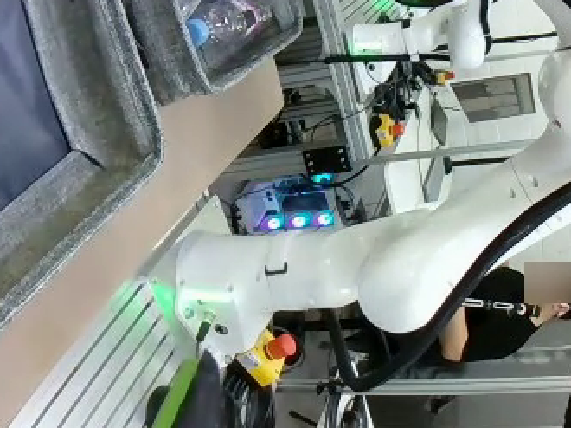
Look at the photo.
greater camera distance (pixel x=549, y=406, pixel x=101, y=243):
pixel x=549, y=406
lens-to-pixel x=187, y=347 distance:
92.8 cm
direct distance pixel x=118, y=418–pixel x=192, y=281:
22.5 cm
